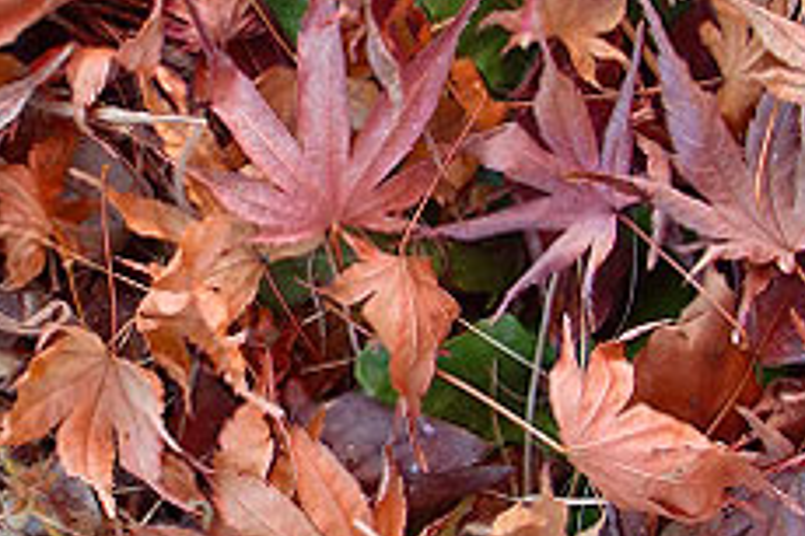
### Report the depth value at the dry curled leaf located at (638, 443). No need to be exact.
~466 millimeters.

### How much distance separates the camera from point (246, 327)? No need to be exact.
~500 millimeters.

### How far are point (663, 460) and the dry curled leaf located at (638, 443) from each other? No need to be exact.
~6 millimeters.

